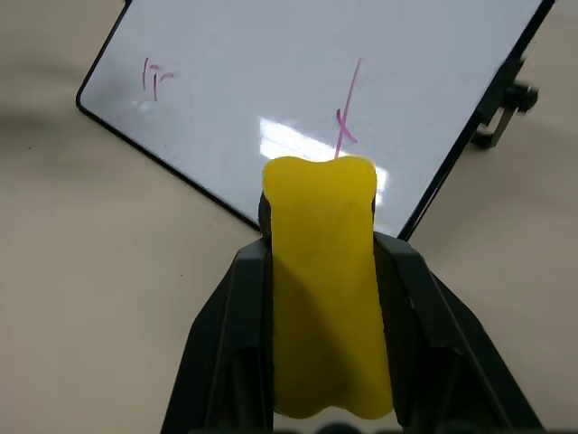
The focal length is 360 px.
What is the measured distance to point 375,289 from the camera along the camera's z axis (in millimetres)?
85

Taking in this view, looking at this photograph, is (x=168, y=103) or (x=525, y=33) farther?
(x=168, y=103)

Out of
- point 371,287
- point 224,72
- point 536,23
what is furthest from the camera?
point 224,72

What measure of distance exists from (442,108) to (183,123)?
6.42 inches

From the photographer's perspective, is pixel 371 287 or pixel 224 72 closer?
pixel 371 287

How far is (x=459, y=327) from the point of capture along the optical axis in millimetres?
64

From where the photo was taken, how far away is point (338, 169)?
0.097m

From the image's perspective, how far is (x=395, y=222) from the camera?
0.186 m

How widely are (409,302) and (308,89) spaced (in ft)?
0.567

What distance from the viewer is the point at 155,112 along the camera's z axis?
0.837ft

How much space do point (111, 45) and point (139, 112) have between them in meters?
0.070

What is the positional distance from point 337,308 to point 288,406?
0.079ft

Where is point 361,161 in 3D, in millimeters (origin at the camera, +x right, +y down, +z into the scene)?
(21, -15, 98)

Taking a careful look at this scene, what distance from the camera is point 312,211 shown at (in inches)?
3.60

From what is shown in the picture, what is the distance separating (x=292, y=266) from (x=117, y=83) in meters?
0.256

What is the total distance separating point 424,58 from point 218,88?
12.9 cm

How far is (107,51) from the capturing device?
282 millimetres

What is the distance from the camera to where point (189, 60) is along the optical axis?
24.9cm

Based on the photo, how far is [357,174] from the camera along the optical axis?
9.7cm

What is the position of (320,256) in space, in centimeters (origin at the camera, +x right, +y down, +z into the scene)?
(0.9, 1.0, 8.7)

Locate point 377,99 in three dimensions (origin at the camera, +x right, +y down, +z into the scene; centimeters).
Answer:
(5.2, -6.5, 19.7)

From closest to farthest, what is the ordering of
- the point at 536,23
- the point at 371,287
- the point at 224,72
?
the point at 371,287 → the point at 536,23 → the point at 224,72
